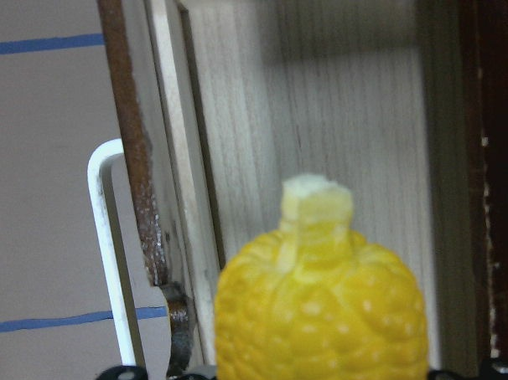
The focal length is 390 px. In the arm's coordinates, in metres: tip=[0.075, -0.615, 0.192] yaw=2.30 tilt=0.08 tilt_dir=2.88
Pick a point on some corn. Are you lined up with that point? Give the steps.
Corn: at (321, 321)
Spot straight below the gripper: (271, 249)
Offset right in the picture ≈ -0.003 m
Offset up in the picture ≈ 0.034 m, after correcting for the viewing angle (in raw pixels, the point is below the landing spot)
Picture right, in the arm's axes = (cos(yaw), sin(yaw)) = (cos(2.30), sin(2.30)) = (-0.666, 0.746)
Picture up, in the arm's axes = (-sin(yaw), cos(yaw)) = (-0.746, -0.666)
Move = offset right × picture right + offset up × picture up = -0.003 × (-0.666, 0.746) + 0.034 × (-0.746, -0.666) = (-0.023, -0.025) m
Target = tip + move = (0.075, -0.615) + (-0.023, -0.025) = (0.052, -0.640) m
Length of the move = √((-0.023)² + (-0.025)²) = 0.034 m
Lined up (within 0.02 m)? 0.034 ≥ 0.02, so no
